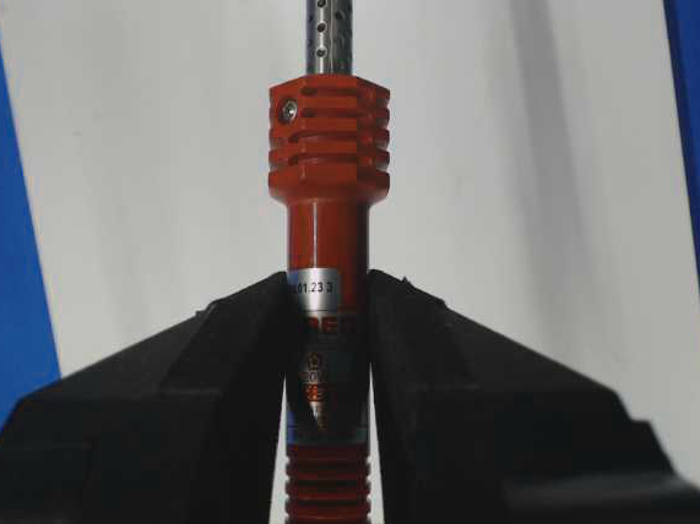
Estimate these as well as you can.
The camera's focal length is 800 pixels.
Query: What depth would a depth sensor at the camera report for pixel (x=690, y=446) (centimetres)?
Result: 28.6 centimeters
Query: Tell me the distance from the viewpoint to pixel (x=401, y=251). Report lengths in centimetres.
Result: 27.5 centimeters
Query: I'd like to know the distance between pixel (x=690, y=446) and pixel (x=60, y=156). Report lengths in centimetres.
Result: 24.2 centimeters
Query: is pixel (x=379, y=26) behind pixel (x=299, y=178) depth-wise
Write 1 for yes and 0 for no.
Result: 1
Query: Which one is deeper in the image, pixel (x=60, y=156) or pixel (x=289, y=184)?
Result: pixel (x=60, y=156)
